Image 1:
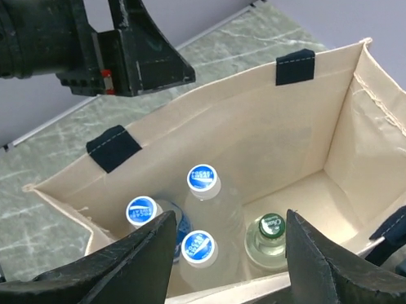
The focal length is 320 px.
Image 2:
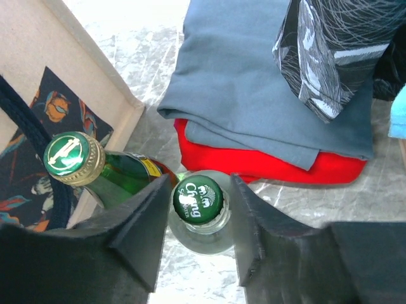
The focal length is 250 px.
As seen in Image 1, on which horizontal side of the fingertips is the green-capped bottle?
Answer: right
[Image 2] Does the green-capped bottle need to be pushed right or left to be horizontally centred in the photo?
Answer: right
